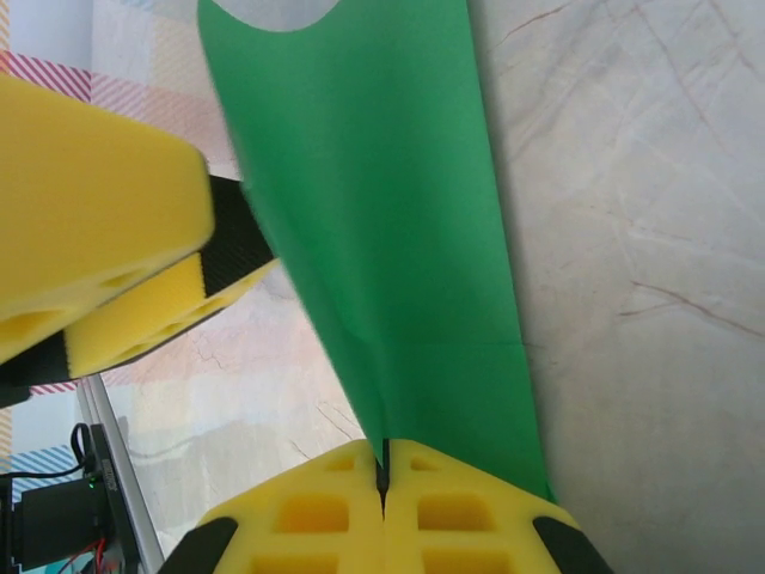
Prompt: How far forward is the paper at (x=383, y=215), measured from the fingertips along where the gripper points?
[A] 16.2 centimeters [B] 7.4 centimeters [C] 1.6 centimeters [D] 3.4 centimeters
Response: D

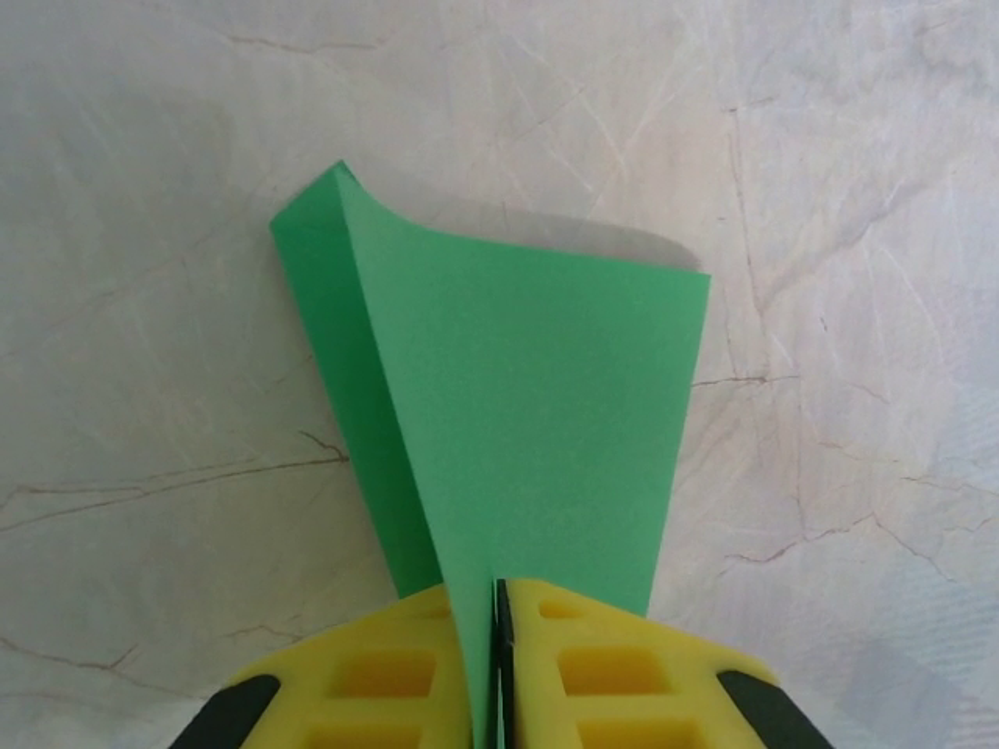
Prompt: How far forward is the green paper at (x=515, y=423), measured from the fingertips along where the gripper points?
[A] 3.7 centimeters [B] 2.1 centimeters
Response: B

